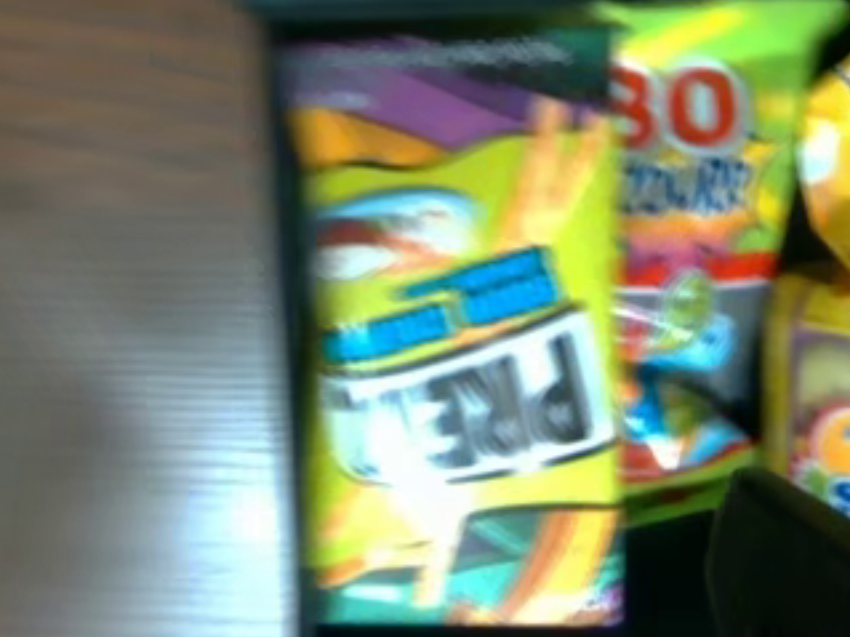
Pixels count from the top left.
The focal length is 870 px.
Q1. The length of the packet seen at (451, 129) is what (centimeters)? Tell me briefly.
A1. Looks like 14.1 centimeters.

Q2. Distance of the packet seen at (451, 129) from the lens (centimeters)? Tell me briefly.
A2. I'd say 18.8 centimeters.

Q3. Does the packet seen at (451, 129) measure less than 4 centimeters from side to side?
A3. no

